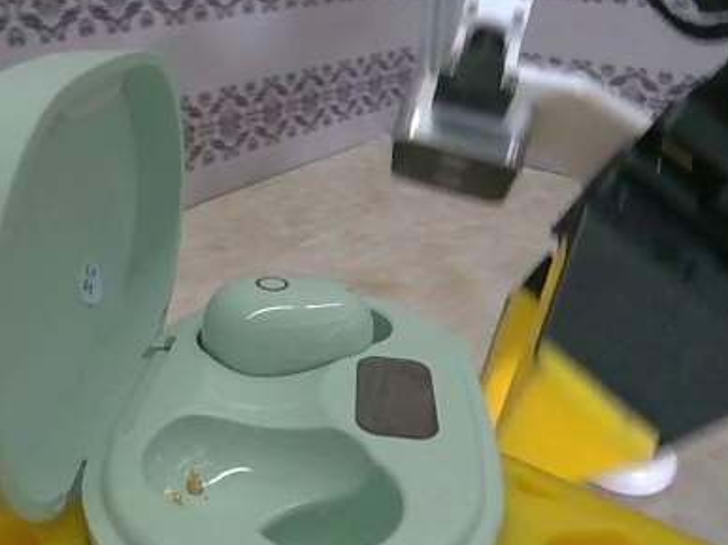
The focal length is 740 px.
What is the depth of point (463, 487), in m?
0.070
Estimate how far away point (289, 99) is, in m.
0.773
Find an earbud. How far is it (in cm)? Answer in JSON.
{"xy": [268, 327], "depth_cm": 9.2}
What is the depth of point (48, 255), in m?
0.079
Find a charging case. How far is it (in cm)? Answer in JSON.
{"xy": [293, 506], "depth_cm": 7.5}
